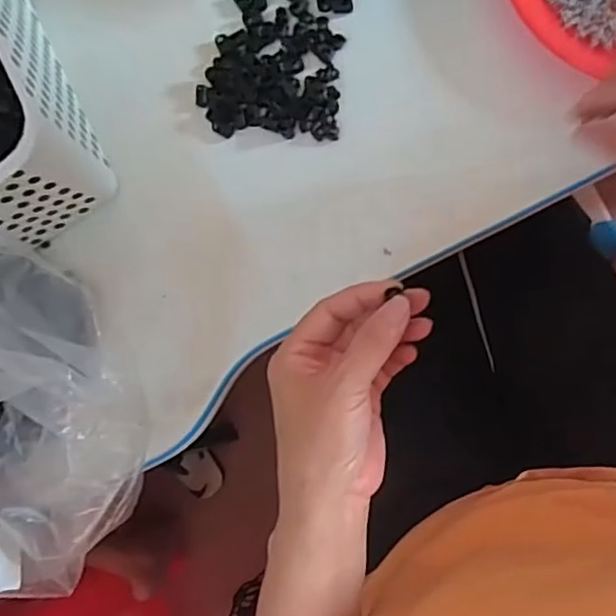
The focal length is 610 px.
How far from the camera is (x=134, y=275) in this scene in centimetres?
49.1

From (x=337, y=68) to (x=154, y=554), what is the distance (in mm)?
845

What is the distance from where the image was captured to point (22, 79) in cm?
41.8

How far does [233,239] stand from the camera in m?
0.476

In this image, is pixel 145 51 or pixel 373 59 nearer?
pixel 373 59

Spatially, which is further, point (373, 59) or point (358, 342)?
point (373, 59)

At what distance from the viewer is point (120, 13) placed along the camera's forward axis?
20.71 inches

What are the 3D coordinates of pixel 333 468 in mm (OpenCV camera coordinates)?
(14, 83, 303)

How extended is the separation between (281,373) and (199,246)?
18.3cm

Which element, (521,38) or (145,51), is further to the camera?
(145,51)

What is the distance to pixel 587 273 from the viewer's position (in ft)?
1.621

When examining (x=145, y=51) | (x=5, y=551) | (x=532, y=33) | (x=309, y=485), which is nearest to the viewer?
(x=309, y=485)

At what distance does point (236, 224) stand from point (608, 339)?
31.7 cm

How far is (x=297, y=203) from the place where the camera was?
46.1 centimetres

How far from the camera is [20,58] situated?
0.439 metres

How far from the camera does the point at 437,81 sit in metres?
0.428

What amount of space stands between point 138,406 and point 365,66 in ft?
0.950

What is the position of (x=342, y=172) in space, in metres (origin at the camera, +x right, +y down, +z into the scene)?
(0.028, -0.097, 0.451)

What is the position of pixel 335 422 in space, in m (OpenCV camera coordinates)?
(0.016, 0.059, 0.304)

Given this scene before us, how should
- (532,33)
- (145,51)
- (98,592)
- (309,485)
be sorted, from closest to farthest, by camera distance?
1. (309,485)
2. (532,33)
3. (145,51)
4. (98,592)

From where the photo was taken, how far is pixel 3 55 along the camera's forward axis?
41.7cm

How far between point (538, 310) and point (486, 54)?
21.5 centimetres

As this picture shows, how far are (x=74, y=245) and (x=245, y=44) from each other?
0.203 meters
